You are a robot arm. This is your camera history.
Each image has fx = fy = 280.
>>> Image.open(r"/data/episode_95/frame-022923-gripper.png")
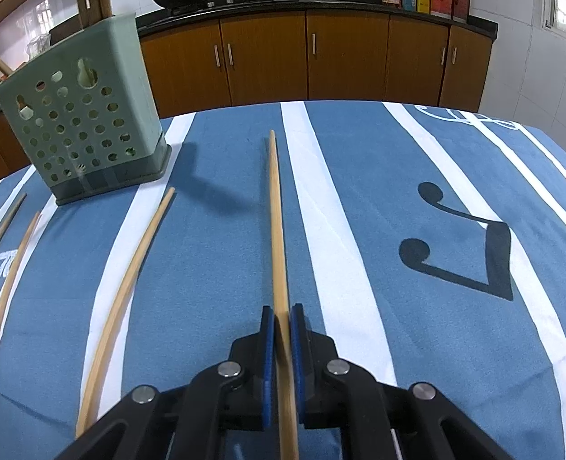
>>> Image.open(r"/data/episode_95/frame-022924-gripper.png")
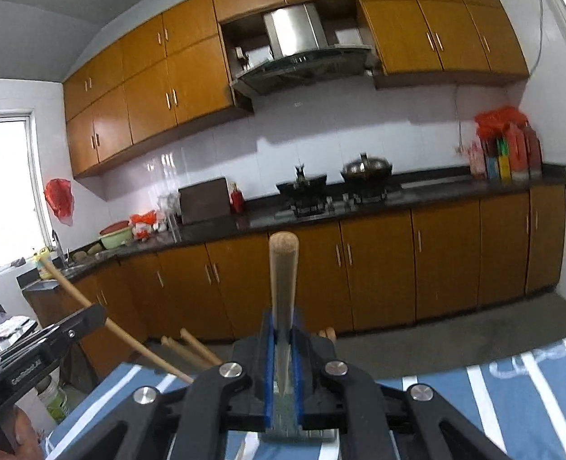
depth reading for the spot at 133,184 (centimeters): 222
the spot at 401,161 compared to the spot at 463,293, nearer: spot at 463,293
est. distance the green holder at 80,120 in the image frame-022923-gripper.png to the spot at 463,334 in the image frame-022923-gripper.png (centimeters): 29
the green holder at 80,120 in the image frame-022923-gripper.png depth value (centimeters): 16
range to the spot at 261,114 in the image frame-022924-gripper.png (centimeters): 188
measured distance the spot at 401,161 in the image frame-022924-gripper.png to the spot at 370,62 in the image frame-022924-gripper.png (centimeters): 71
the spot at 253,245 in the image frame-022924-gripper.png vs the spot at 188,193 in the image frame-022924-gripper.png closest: spot at 253,245 in the image frame-022924-gripper.png
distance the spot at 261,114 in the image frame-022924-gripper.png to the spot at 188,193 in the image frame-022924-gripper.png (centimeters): 82
